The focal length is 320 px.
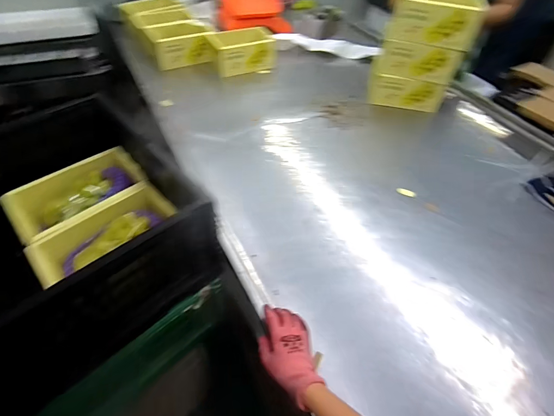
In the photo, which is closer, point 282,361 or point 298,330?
point 282,361

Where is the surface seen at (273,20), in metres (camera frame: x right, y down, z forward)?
(-0.019, -0.871, 1.459)

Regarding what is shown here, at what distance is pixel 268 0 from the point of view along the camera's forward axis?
4.695 ft

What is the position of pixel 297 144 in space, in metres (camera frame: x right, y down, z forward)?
(0.064, -0.203, 1.006)

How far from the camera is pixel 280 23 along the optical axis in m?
1.46

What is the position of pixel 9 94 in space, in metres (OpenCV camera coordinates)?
(-1.136, -0.481, 1.321)

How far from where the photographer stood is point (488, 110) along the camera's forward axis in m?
1.16

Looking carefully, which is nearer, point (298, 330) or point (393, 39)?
point (298, 330)

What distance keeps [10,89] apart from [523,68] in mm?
2126

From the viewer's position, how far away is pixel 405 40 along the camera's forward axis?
102.0 cm

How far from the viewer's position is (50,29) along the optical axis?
137.8 centimetres

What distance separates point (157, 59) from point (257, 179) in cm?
63.6

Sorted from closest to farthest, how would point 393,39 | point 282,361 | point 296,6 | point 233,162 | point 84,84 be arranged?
point 282,361 → point 233,162 → point 393,39 → point 84,84 → point 296,6

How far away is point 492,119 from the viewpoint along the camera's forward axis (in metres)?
1.17

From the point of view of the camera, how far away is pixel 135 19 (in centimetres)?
123.4

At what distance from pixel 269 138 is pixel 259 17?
2.659ft

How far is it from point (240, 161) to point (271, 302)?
480 millimetres

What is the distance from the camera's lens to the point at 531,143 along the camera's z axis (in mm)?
1023

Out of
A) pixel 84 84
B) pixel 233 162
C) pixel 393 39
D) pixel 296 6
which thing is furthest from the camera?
pixel 296 6

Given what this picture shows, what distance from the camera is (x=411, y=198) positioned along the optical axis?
33.32 inches

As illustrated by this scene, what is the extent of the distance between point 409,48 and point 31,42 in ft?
5.15

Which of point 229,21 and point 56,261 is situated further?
point 229,21

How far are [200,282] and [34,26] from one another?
150.4 centimetres
